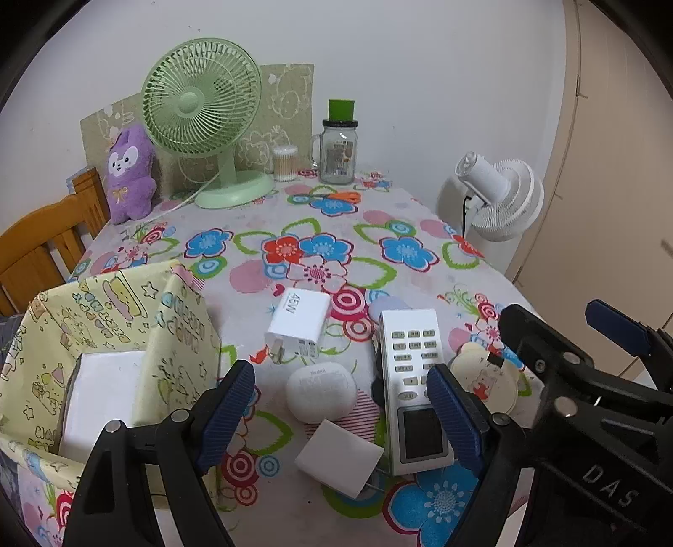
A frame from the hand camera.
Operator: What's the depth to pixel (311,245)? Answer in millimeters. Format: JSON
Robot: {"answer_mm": 344}
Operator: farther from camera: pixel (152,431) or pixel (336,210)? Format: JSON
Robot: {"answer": "pixel (336,210)"}
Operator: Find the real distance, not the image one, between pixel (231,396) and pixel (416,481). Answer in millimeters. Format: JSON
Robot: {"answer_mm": 144}
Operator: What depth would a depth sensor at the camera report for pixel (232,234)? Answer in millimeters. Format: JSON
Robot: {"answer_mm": 362}
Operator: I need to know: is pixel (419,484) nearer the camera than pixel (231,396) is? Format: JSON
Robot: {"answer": false}
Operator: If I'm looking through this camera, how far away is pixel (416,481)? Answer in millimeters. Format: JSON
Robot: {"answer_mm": 142}
